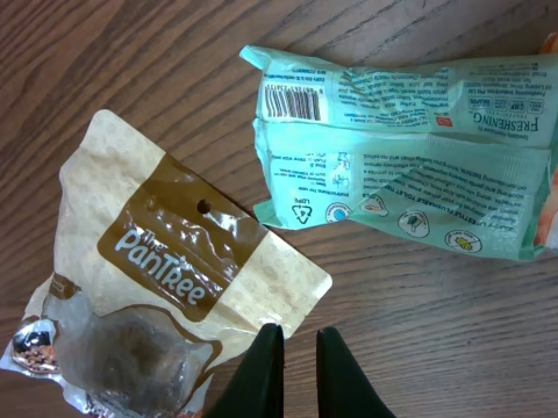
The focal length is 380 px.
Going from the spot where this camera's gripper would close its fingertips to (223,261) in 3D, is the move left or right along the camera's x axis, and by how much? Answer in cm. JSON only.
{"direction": "left", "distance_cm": 3.6}

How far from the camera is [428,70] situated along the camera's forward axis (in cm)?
12.4

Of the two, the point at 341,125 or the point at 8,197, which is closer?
the point at 341,125

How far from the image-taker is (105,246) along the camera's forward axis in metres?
0.207

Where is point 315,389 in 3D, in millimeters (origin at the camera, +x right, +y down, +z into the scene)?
(24, 114, 237)

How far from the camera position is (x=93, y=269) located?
0.216 m

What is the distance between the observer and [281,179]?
16.3 centimetres

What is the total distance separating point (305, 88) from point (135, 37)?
0.095 meters

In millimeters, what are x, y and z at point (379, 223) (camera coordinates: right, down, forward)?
(41, 6, 152)

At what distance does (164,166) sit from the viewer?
204 mm

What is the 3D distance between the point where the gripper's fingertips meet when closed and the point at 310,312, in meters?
0.122

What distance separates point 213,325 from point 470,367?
0.138m

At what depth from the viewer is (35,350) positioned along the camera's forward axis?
0.288 meters

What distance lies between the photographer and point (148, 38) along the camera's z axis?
7.15 inches

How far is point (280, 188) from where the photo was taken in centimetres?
16.5

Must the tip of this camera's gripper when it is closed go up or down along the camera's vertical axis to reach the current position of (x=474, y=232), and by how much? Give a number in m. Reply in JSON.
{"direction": "up", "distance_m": 0.026}

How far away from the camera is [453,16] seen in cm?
13.3

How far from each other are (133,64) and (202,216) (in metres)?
0.082

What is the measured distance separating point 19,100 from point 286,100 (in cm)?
17.1

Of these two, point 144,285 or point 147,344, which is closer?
point 144,285

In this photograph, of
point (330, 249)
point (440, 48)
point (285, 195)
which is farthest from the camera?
point (330, 249)

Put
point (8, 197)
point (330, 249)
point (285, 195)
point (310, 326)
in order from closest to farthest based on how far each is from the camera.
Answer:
1. point (285, 195)
2. point (330, 249)
3. point (310, 326)
4. point (8, 197)

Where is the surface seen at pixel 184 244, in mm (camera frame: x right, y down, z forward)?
(-49, 18, 201)

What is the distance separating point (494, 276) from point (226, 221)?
5.25 inches

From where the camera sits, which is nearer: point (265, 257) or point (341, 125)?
point (341, 125)

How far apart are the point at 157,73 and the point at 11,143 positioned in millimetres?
121

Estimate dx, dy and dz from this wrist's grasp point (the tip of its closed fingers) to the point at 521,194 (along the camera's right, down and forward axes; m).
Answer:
(0.070, -0.039, 0.019)
